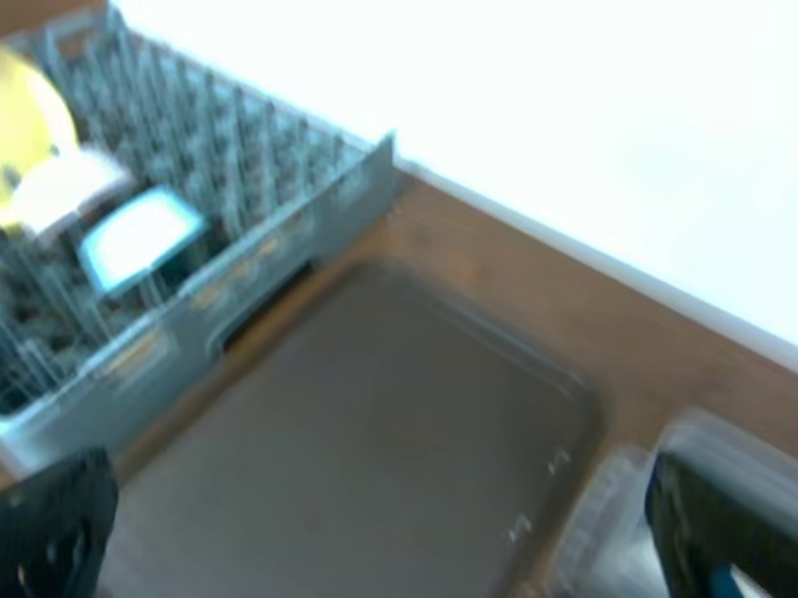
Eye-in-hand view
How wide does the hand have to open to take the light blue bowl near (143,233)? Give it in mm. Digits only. 61
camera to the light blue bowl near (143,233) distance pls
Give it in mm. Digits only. 456
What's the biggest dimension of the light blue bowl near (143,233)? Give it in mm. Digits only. 105
